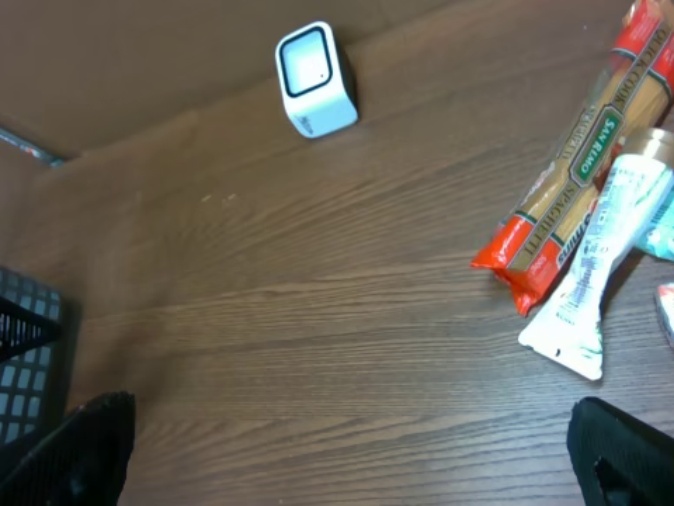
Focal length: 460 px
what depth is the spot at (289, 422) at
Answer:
20.0 in.
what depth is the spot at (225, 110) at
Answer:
30.9 in.
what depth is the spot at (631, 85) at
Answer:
15.7 in.
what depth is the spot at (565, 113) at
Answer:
18.8 in.
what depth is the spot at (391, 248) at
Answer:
20.7 in.
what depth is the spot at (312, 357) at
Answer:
20.6 in.
